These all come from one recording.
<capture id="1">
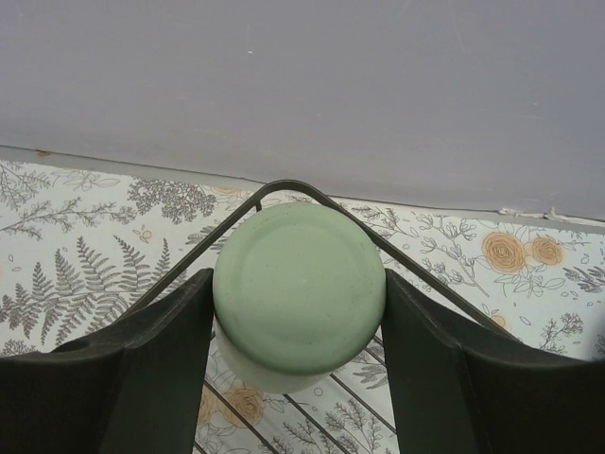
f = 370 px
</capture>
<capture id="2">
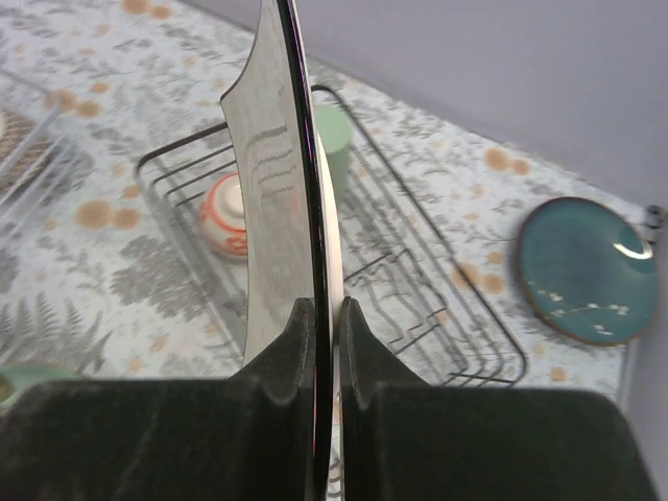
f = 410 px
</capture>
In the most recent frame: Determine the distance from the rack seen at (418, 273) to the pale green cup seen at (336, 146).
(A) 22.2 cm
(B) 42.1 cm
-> A
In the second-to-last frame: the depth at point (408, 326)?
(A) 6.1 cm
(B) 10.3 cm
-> B
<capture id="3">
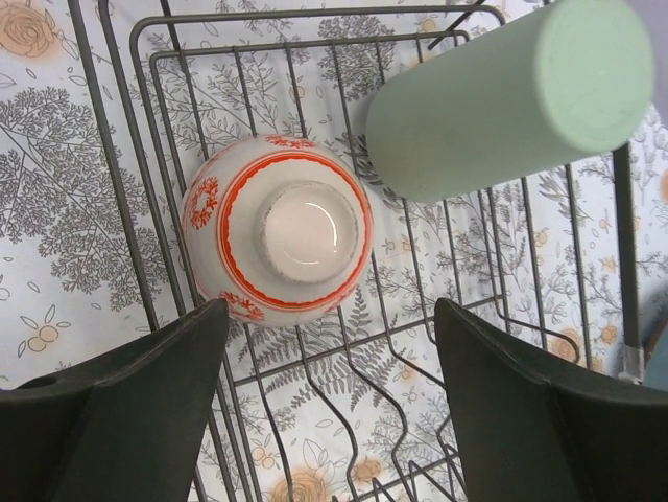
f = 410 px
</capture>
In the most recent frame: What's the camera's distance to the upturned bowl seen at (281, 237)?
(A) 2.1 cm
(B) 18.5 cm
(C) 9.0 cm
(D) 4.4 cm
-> B
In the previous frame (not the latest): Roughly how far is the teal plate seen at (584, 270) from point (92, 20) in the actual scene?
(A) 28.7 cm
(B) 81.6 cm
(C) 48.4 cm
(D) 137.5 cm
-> B
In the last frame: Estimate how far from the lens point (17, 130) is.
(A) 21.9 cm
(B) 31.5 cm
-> A
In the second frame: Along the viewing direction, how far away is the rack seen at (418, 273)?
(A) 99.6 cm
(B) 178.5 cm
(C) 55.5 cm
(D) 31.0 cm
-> C
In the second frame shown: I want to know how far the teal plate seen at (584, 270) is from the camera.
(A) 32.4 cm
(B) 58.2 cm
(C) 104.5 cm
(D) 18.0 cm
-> B
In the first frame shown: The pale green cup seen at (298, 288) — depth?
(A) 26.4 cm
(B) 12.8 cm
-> B
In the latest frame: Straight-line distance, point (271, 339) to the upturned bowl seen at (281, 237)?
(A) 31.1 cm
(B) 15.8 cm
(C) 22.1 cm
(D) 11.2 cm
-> D
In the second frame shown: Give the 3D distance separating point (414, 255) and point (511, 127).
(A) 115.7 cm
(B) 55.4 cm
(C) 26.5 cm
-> C
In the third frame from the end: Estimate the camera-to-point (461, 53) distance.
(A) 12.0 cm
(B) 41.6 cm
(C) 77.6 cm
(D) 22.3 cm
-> D
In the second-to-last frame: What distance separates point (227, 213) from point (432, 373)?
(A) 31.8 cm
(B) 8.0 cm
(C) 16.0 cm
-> A
